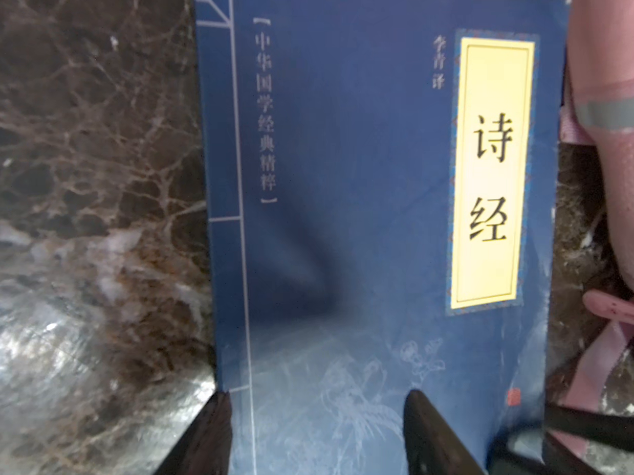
In a swap of the book at [383, 92] and the pink strap at [598, 360], is the book at [383, 92]'s trip across the image toward the right or left? Right
To get the pink strap at [598, 360] out of the picture by the shortest sideways route, do I slide it left or right? Right
If the photo were rotated 180 degrees, would the book at [383, 92] be to the left or right of the yellow label at [496, 62]? Right
Trimming the image upward from its lower edge, which of the pink strap at [598, 360] or the book at [383, 92] is the first to be trimmed off? The pink strap
If you covered the right half of this photo with your hand, would most of the yellow label at [496, 62] still be visible? No
